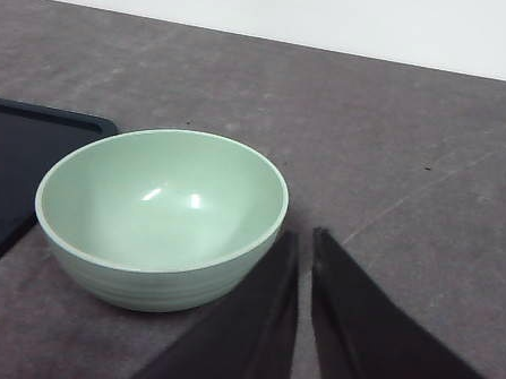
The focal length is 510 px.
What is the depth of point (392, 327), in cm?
8.0
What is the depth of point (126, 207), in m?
0.34
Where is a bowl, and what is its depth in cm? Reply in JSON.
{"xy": [156, 218], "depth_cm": 34.5}
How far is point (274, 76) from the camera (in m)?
0.61
